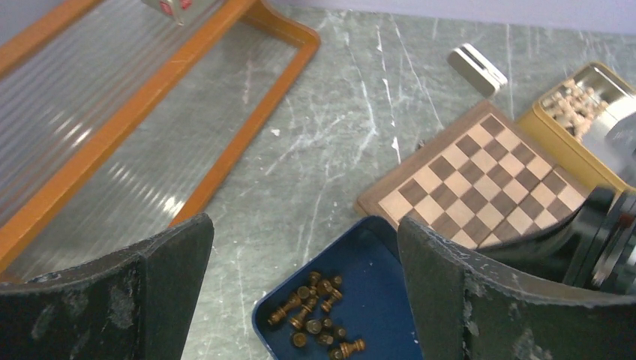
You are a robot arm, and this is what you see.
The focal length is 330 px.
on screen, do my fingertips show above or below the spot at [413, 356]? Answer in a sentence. In the image, the fingertips are above the spot at [413, 356].
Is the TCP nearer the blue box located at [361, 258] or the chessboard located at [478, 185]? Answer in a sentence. The blue box, it's closer.
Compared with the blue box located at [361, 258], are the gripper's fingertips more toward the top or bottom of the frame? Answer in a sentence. The gripper's fingertips are nearer the top of the frame than the blue box located at [361, 258].
